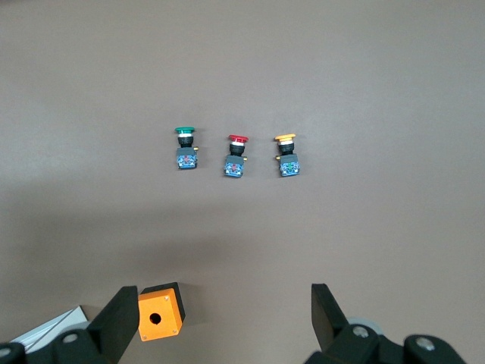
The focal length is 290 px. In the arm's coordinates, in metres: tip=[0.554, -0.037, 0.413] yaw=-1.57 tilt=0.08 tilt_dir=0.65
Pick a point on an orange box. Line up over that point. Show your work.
Orange box: at (162, 314)
Where the gripper would land: (246, 202)
Offset right in the picture ~ -0.156 m
Offset up in the picture ~ -0.198 m
Picture right, in the arm's axes = (cos(yaw), sin(yaw)) = (cos(-1.57), sin(-1.57)) = (0.001, -1.000)
Picture up, in the arm's axes = (-sin(yaw), cos(yaw)) = (1.000, 0.001)
Move = offset right * picture right + offset up * picture up = -0.156 * (0.001, -1.000) + (-0.198) * (1.000, 0.001) = (-0.198, 0.156) m
New position = tip + move = (0.554, -0.037) + (-0.198, 0.156) = (0.356, 0.119) m
Distance to move = sqrt((-0.198)**2 + 0.156**2) = 0.252 m
Lined up before moving (within 0.02 m)? 0.252 >= 0.02, so no
